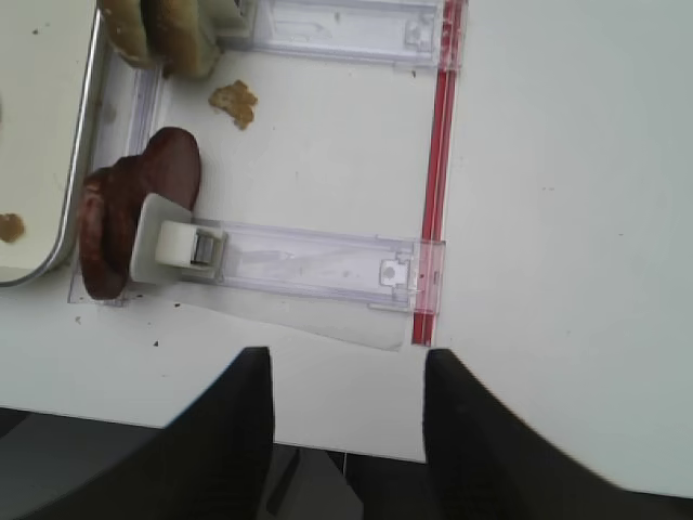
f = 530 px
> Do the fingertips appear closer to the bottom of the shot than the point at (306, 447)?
No.
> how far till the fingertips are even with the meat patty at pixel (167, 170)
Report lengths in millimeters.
Along where the gripper points, the separation between its tips and the meat patty at pixel (167, 170) is 139 millimeters.
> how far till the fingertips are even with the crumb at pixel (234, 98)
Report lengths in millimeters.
Along where the gripper points, the separation between its tips and the crumb at pixel (234, 98) is 202 millimeters.
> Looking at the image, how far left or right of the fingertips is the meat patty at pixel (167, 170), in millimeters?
The TCP must translate sideways to align with the meat patty at pixel (167, 170), by 82 millimeters to the left.
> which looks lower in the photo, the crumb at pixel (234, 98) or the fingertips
The fingertips are lower in the photo.
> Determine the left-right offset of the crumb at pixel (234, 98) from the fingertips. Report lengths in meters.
The horizontal offset in the image from the tool tip to the crumb at pixel (234, 98) is 0.062 meters to the left.
